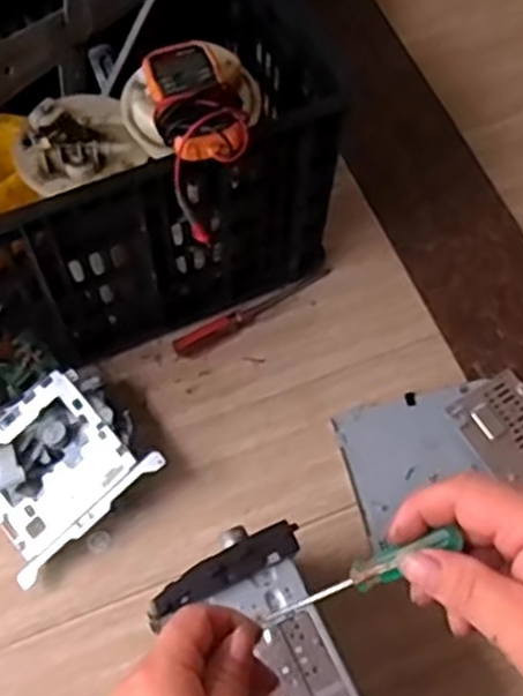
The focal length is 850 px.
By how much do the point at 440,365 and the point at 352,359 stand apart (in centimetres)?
9.5

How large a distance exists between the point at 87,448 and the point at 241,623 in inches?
17.14

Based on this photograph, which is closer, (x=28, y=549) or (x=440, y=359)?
(x=28, y=549)

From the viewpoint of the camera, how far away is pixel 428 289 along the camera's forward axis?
3.177 ft

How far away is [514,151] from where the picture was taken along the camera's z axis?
103.8cm

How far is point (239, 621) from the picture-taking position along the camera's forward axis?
0.420m

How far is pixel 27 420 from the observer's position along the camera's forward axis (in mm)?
837

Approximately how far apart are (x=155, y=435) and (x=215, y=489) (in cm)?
8.7

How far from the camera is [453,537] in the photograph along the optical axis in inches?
14.36

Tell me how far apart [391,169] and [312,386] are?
0.997 feet

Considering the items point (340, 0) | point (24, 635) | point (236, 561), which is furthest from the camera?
point (340, 0)

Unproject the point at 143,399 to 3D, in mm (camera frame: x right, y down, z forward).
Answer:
(-125, 55, 900)

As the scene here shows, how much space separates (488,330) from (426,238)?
0.446 ft

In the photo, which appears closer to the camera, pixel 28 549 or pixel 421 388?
pixel 28 549

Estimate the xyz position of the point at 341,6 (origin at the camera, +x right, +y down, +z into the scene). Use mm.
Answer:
(102, -436, 1089)

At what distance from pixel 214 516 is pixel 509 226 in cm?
48.7

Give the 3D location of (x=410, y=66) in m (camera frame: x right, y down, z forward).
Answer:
(0.192, -0.364, 1.102)

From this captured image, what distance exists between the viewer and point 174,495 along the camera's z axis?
85.6cm

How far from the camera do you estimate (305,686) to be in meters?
0.602

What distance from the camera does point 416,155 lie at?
40.93 inches

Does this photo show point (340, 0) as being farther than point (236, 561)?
Yes

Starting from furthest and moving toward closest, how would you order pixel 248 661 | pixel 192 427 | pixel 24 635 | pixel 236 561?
pixel 192 427, pixel 24 635, pixel 236 561, pixel 248 661

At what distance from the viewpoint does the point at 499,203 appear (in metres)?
1.017
